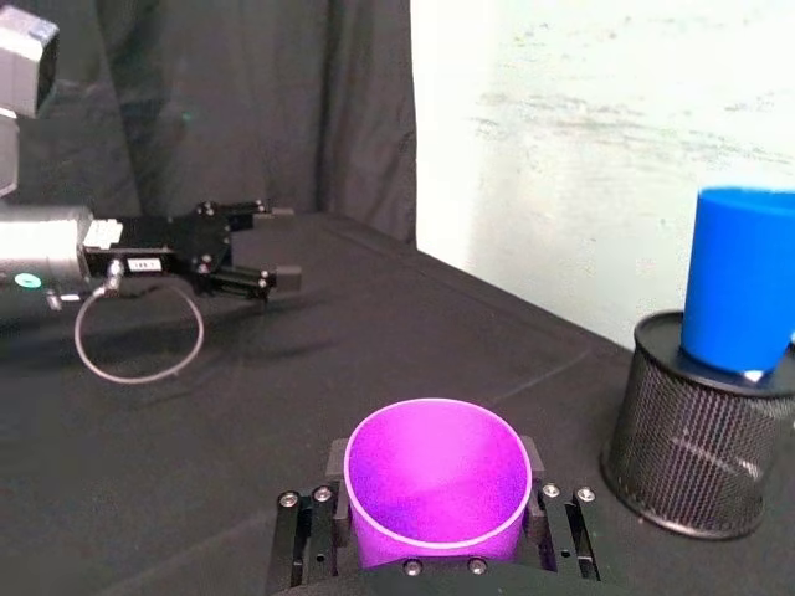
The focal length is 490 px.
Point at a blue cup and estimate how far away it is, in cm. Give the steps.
Pixel: (738, 325)
Opposite edges: (735, 371), (748, 189)
Size in the image = sqrt((748 - 735)^2 + (371 - 189)^2) = 182 px
True size ≈ 9.4 cm
Depth = focal length * true size / size in the image = 490 * 9.4 / 182 = 25.3 cm
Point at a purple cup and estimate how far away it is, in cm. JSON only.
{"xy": [437, 468], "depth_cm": 16.8}
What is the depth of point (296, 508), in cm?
13.6
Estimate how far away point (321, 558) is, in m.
0.124
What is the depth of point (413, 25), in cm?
88.6
